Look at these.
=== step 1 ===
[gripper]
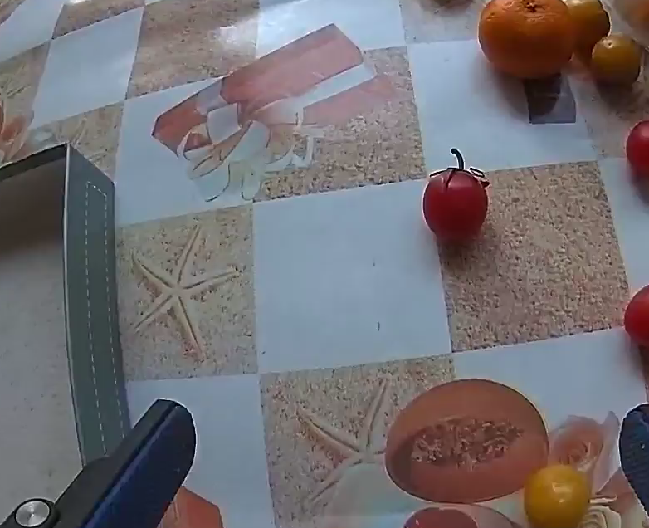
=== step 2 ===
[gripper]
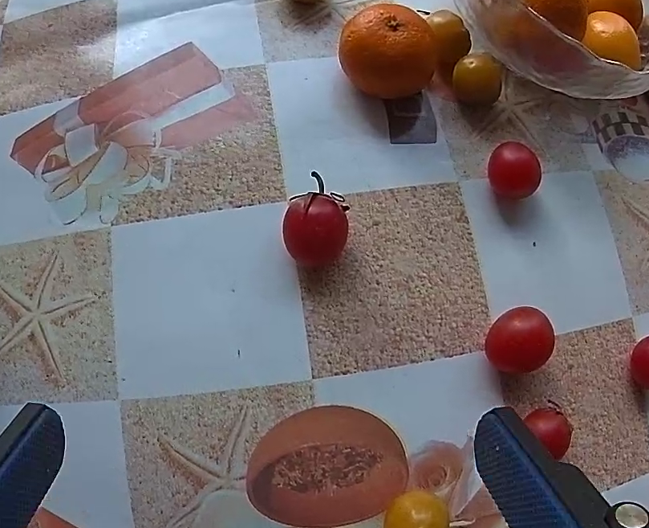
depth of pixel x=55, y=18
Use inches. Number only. 7.8
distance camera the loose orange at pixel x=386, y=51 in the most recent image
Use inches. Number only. 6.6
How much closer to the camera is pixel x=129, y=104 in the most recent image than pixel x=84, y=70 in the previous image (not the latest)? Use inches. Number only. 2.0
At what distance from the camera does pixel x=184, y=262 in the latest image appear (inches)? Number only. 6.7
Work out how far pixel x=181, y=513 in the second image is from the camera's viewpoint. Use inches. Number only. 5.7
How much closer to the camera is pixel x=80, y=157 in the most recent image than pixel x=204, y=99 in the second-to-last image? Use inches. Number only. 1.4
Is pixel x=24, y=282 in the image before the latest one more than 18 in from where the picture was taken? Nope.
